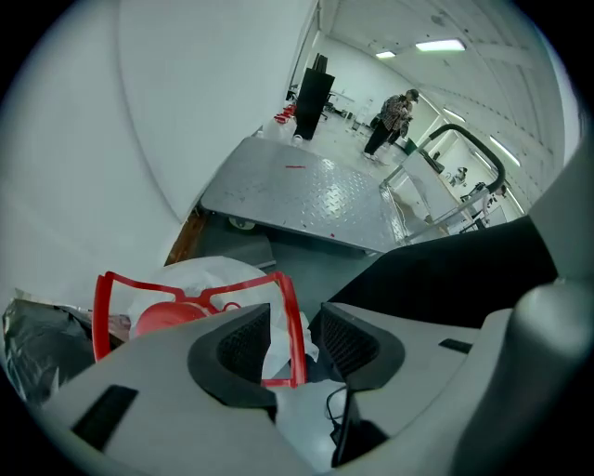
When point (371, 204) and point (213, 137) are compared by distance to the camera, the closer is point (213, 137).
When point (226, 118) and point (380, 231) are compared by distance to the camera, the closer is point (226, 118).
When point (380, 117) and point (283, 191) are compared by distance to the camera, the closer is point (283, 191).
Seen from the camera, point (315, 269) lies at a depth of 67.0 cm.
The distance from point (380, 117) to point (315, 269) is 306.0 cm.
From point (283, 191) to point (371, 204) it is 53.7 cm.
